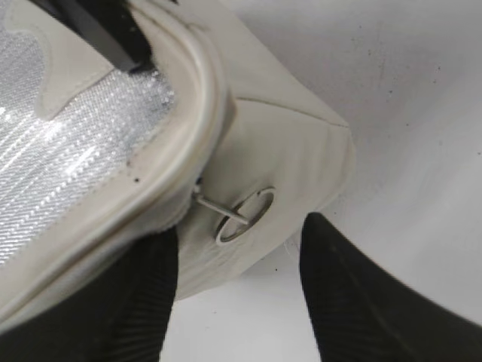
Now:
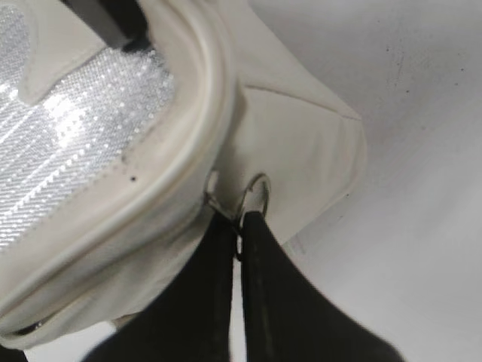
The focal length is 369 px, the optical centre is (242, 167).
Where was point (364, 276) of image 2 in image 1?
hidden
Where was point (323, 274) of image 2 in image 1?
hidden
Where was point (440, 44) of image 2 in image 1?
[419, 46]
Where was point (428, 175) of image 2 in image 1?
[414, 170]
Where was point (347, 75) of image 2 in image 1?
[333, 78]
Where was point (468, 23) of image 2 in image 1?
[445, 24]
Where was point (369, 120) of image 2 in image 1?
[355, 120]
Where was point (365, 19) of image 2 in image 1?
[347, 25]
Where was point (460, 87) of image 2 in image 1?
[440, 85]
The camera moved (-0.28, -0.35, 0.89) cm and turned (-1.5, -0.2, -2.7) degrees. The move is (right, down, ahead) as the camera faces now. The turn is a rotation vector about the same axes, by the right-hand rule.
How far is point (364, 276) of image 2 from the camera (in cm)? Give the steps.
Same point in image 1: hidden, so can't triangulate
Depth: about 21.0 cm
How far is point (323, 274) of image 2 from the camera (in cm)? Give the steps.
Same point in image 1: hidden, so can't triangulate
Depth: about 21.8 cm
